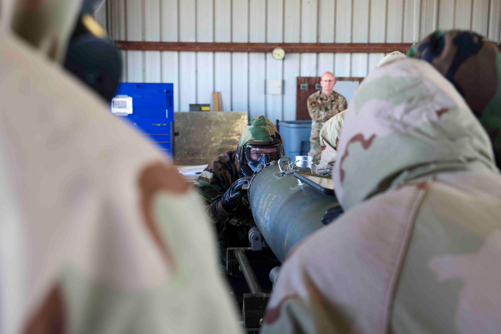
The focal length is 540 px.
What's the camera's distance to the protective glove at <234, 194>?
A: 416.6 cm B: 233.7 cm
B

What distance is the paper on table from the camera at?
A: 106.6 cm B: 208.9 cm C: 409.5 cm
C

please estimate depth for the black gas mask at <262, 154>
A: 521.0 cm B: 118.5 cm C: 1092.7 cm D: 248.4 cm
D

Is the camouflage hood at <405, 132> nearer the camera than the surface at <190, 229>, or is it the reverse?
A: the surface at <190, 229> B: the camouflage hood at <405, 132>
A

What's the distance from my viewpoint to the surface at <17, 81>?
A: 135.1 cm B: 92.0 cm
B

what depth is the surface at <373, 209> at
A: 159.9 cm B: 108.4 cm
B

